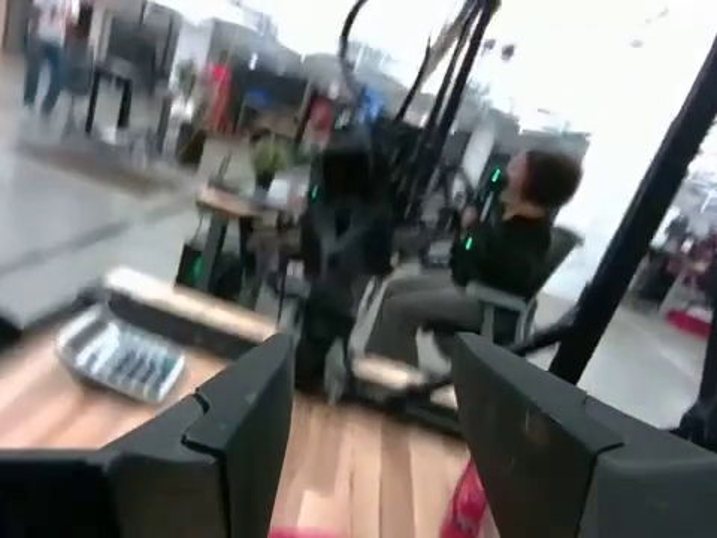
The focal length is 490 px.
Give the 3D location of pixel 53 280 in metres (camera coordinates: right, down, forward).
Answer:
(-1.672, 0.060, 2.557)

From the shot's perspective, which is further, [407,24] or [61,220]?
[407,24]

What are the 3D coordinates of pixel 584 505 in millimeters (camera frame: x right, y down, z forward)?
(29, 30, 62)

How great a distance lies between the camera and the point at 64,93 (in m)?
5.299

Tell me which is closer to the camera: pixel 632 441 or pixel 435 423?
pixel 632 441

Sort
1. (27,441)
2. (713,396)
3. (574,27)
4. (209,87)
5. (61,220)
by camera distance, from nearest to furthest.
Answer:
1. (27,441)
2. (713,396)
3. (61,220)
4. (574,27)
5. (209,87)

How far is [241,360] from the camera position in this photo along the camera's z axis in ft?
0.283

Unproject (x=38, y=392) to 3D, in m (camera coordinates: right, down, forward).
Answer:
(-0.381, 0.146, 0.552)

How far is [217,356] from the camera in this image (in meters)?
0.756

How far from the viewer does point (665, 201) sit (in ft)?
2.102

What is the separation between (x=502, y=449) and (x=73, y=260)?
10.821 feet

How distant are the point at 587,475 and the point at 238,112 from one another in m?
5.541

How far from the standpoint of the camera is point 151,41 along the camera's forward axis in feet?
16.688

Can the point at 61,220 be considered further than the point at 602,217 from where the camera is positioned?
No

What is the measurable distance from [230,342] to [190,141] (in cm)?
507.0

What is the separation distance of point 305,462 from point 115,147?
5811mm

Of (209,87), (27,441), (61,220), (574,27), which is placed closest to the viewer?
(27,441)

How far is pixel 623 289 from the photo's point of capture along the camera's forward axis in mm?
679

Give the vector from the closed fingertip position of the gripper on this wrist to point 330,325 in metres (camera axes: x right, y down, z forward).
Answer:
(-0.048, 0.065, 0.625)

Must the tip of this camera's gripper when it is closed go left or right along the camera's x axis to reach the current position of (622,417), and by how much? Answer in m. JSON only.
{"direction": "right", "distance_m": 0.032}

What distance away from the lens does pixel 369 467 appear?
2.100 feet

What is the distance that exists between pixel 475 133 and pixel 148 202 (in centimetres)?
331.1

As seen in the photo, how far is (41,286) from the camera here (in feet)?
8.096

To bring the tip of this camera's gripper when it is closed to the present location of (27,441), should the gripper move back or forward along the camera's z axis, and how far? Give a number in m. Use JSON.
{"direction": "forward", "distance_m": 0.373}

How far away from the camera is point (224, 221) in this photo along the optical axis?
1810mm

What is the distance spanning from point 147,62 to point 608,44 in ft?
15.329

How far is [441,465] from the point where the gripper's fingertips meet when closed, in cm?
65.0
